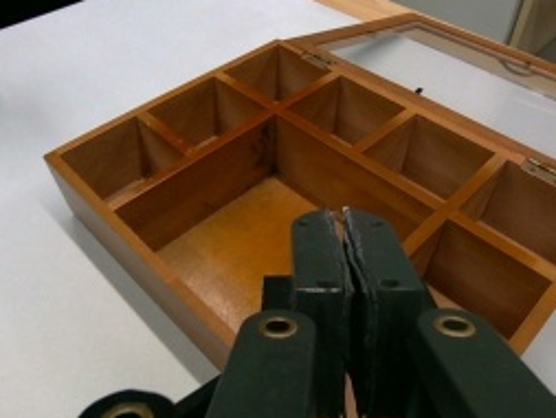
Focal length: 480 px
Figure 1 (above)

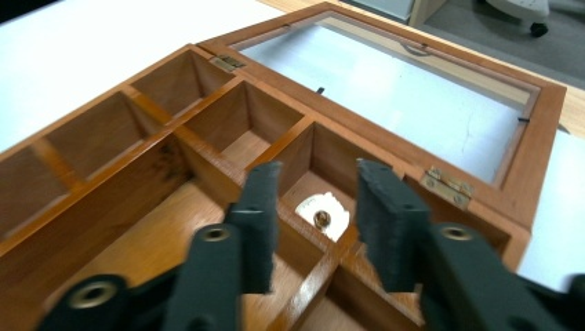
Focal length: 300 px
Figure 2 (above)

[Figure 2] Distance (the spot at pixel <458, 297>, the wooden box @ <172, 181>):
7.7 inches.
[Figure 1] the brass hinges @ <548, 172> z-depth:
10.3 inches.
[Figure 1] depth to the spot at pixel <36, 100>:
16.5 inches.
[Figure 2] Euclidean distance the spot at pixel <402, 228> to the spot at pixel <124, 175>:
6.5 inches.
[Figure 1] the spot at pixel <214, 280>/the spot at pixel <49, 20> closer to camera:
The spot at pixel <214, 280>.
